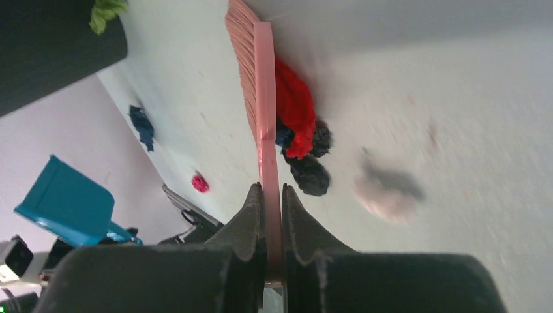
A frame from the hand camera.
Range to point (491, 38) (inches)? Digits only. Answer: 4.4
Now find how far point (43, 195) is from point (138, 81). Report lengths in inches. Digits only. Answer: 9.2
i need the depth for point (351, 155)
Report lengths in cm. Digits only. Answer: 20.9
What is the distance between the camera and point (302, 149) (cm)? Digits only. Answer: 21.3
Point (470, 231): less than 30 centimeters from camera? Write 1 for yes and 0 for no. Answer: 1
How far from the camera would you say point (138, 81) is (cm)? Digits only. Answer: 48.2
